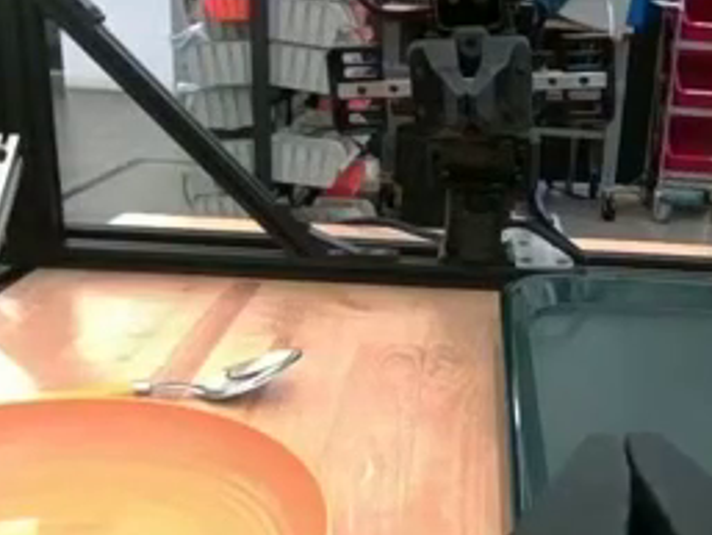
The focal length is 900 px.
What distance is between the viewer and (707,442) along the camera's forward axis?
497 mm

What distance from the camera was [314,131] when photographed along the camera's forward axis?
2.99 m

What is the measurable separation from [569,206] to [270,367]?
4.43m

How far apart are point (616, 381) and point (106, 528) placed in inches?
12.82

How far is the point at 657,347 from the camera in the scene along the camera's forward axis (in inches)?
25.31

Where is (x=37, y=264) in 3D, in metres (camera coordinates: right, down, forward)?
(-0.254, 0.000, 0.800)

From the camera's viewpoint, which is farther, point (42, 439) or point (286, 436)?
point (286, 436)

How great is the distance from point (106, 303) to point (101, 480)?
278mm

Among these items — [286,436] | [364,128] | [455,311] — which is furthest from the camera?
[455,311]

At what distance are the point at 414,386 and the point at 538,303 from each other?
17.9cm

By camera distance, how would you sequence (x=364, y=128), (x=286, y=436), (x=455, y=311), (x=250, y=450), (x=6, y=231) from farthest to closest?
(x=6, y=231), (x=455, y=311), (x=364, y=128), (x=286, y=436), (x=250, y=450)

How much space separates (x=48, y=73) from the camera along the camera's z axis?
2.498 ft

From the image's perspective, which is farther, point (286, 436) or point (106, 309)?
point (106, 309)

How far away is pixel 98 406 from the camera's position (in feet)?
1.56

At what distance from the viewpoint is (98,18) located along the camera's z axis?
2.440ft

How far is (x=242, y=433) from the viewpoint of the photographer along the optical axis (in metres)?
0.45

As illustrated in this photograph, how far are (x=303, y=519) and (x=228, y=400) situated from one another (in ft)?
0.53

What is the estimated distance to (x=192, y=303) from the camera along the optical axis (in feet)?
2.37

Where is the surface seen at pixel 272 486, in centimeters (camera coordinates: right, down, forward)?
(-3.7, 10.4, 43.5)

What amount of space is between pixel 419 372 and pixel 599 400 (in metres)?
0.12

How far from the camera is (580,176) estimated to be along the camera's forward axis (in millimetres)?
4831

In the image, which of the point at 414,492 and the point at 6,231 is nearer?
the point at 414,492

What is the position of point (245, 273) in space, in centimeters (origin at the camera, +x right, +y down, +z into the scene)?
(-8.8, 0.6, 78.7)
